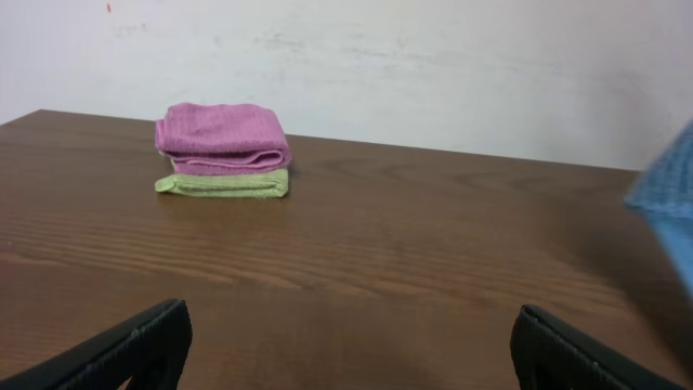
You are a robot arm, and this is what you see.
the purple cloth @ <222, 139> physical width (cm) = 15.0
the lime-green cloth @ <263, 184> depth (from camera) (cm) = 43.9
